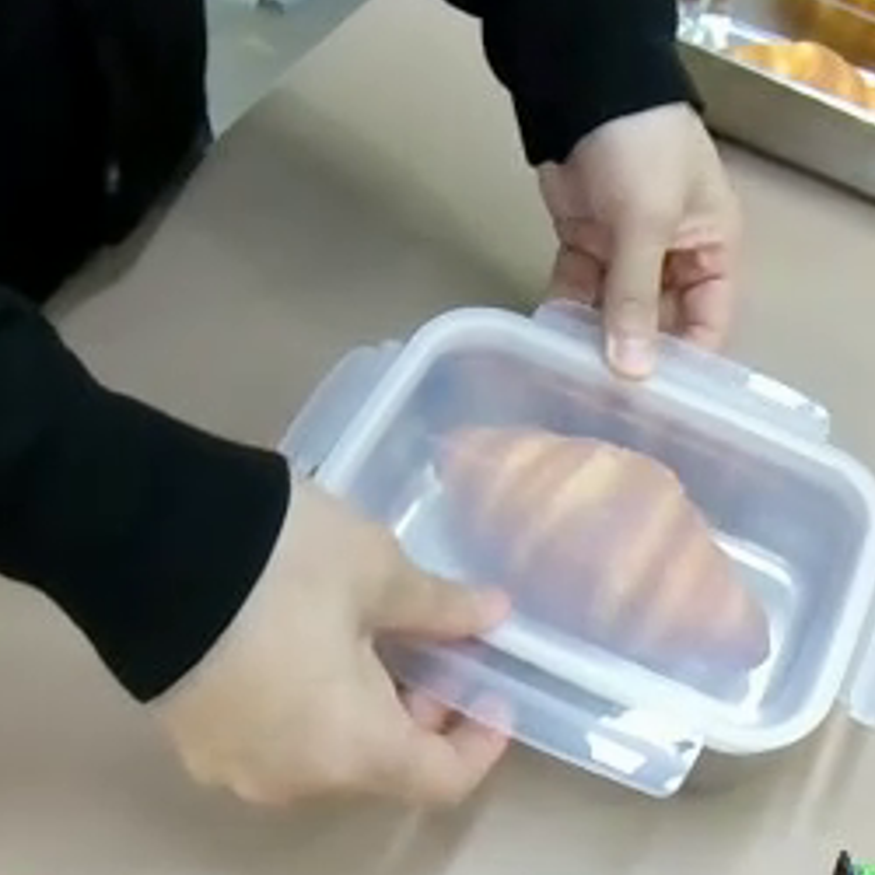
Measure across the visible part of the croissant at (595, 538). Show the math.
Real size ≈ 13.0 cm
Edge pixels: (443, 474), (762, 609)
Size in pixels = √((762 − 443)² + (609 − 474)²) = 346 px
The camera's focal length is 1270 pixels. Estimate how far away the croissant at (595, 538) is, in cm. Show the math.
Distance from the camera = focal length × real size ÷ size in pixels = 1270 × 13.0 ÷ 346 = 47.7 cm
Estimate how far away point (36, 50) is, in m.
0.46
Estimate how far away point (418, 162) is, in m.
0.62
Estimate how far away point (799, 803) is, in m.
0.44
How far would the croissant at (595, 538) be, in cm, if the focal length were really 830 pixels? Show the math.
Distance from the camera = focal length × real size ÷ size in pixels = 830 × 13.0 ÷ 346 = 31.2 cm
